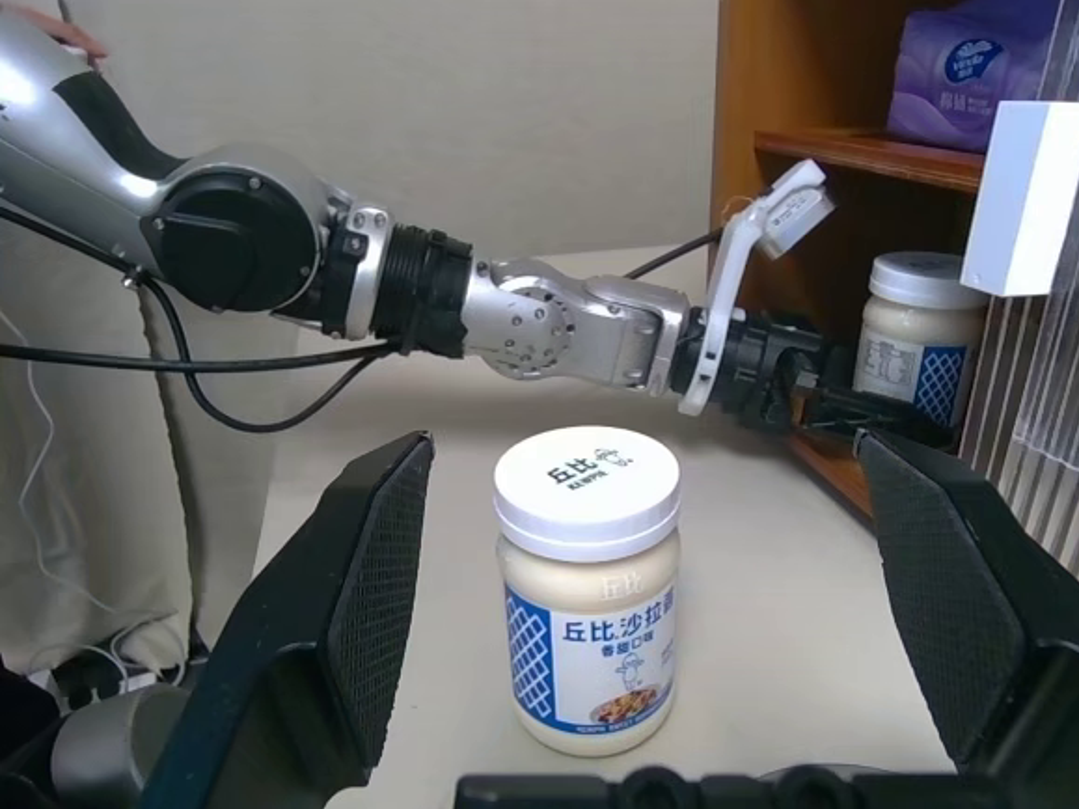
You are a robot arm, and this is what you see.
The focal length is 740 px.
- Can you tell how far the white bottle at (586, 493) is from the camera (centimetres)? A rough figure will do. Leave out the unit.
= 20
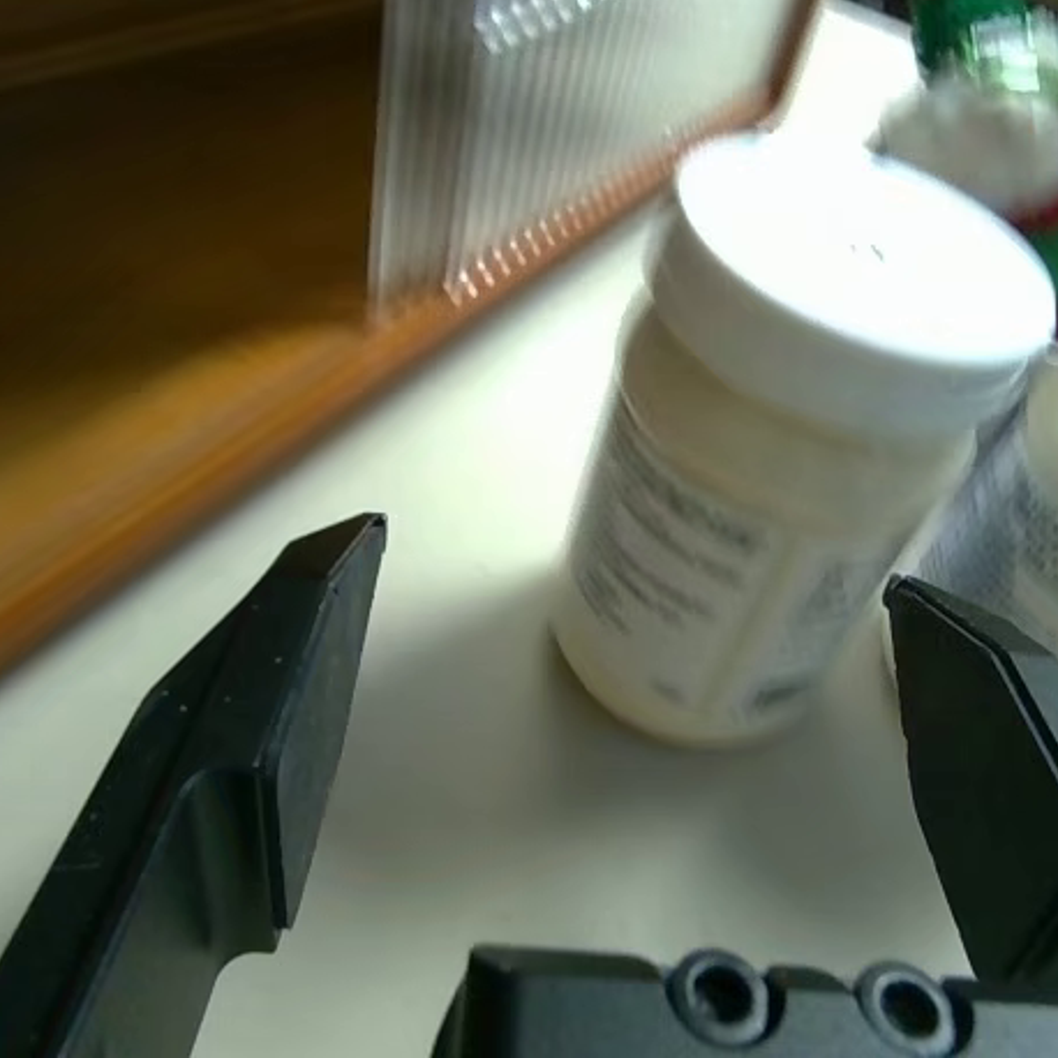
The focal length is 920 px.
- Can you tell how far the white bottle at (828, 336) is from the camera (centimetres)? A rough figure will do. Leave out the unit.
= 12
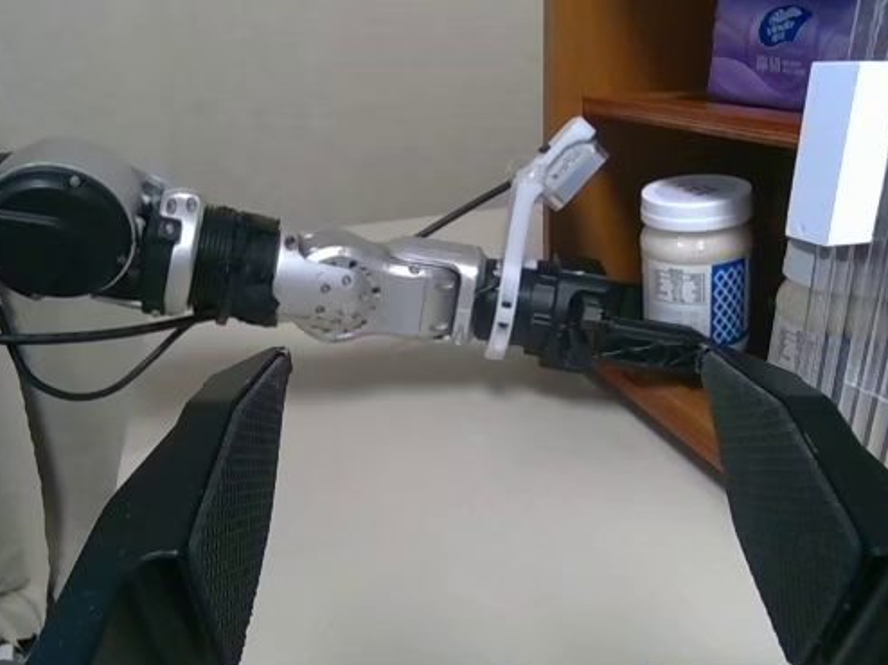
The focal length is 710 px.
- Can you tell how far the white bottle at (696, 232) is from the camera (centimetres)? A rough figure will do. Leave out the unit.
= 33
